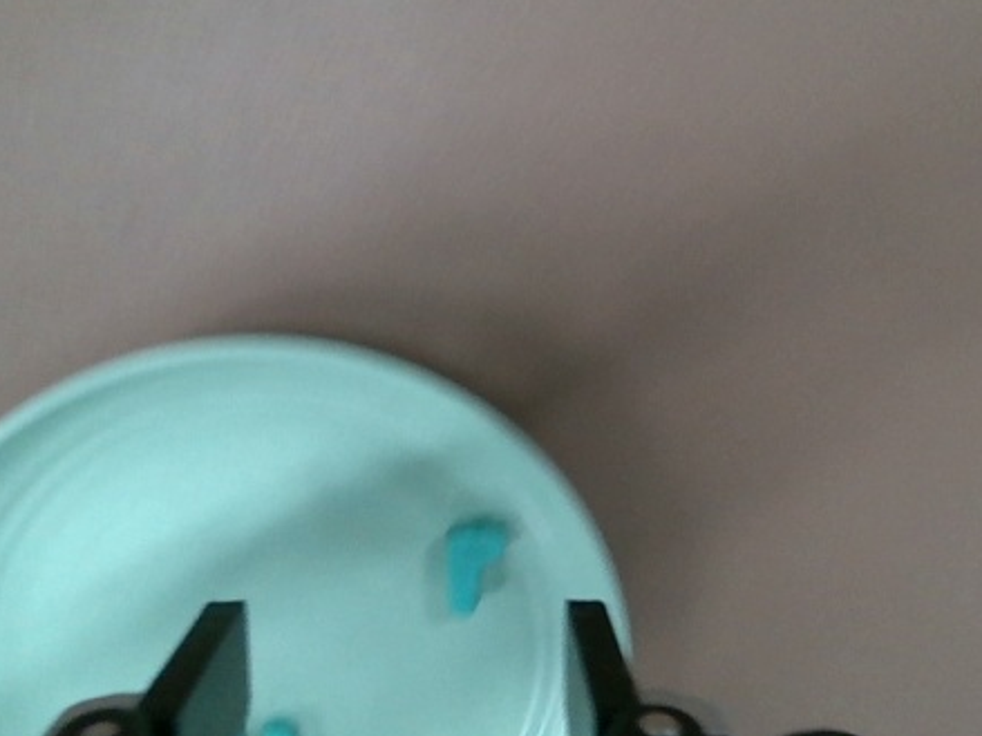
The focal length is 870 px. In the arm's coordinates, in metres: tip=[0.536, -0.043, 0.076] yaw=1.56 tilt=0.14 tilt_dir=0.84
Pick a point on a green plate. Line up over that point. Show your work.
Green plate: at (403, 549)
Going straight down, the gripper lands at: (391, 487)
Gap right in the image ≈ 0.002 m
Gap up in the image ≈ -0.019 m
Image right, in the arm's axes = (cos(yaw), sin(yaw)) = (cos(1.56), sin(1.56)) = (0.011, 1.000)
Image up, in the arm's axes = (-sin(yaw), cos(yaw)) = (-1.000, 0.011)
Move = gap right · image right + gap up · image up = 0.002 · (0.011, 1.000) + (-0.019) · (-1.000, 0.011) = (0.019, 0.002) m
New position = tip + move = (0.536, -0.043) + (0.019, 0.002) = (0.555, -0.041) m
Distance to move = √(0.019² + 0.002²) = 0.019 m
Lined up to begin with (within 0.02 m)? 0.019 < 0.02, so yes
